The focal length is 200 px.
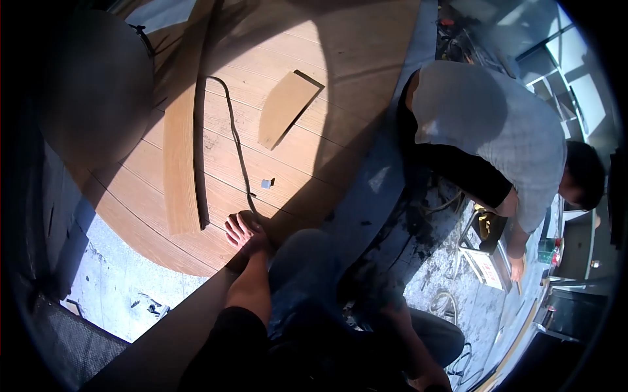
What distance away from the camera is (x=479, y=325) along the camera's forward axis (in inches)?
37.98

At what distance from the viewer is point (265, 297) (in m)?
0.40

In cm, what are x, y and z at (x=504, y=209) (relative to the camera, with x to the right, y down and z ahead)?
(58.9, 3.7, 42.5)

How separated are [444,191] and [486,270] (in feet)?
1.73

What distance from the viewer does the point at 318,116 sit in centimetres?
73.5

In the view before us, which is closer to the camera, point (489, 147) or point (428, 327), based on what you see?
point (489, 147)

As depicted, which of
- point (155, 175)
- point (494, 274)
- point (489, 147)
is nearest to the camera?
point (489, 147)

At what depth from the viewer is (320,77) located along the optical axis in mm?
751

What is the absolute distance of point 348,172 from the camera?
743mm

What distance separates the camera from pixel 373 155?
76.7 cm

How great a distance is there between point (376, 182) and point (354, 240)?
0.24 m

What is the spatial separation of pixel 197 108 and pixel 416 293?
4.350 ft

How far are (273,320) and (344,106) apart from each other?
78.3cm

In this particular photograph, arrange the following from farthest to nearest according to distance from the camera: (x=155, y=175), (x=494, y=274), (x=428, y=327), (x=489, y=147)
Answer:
1. (x=494, y=274)
2. (x=155, y=175)
3. (x=428, y=327)
4. (x=489, y=147)

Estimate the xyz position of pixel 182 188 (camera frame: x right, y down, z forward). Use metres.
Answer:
(-0.487, -0.035, 0.618)

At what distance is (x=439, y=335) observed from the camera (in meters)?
0.38

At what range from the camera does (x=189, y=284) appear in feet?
2.09

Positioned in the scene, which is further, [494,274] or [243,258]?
[494,274]

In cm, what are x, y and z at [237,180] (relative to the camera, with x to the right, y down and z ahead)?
(-27.7, -6.2, 67.7)

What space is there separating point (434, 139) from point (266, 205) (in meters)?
0.58

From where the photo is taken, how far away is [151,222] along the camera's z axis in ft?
1.95

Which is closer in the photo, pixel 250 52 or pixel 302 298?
pixel 302 298

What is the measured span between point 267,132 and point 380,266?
70.2 cm
